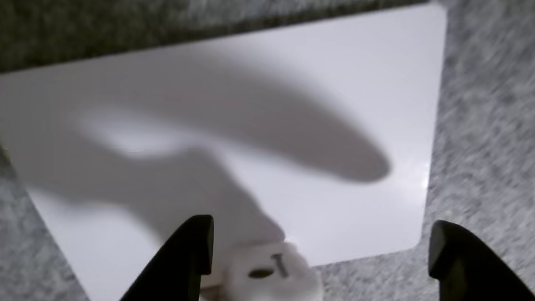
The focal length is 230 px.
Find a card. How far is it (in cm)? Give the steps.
Pixel: (230, 124)
Edge pixels: (28, 195), (433, 127)
Apparent size = √((433 − 28)² + (195 − 127)²) = 411 px
Real size ≈ 18.5 cm
Depth = focal length × real size ÷ apparent size = 230 × 18.5 ÷ 411 = 10.4 cm
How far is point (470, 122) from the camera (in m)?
0.101
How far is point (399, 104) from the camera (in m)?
0.095
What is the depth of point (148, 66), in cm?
8.5
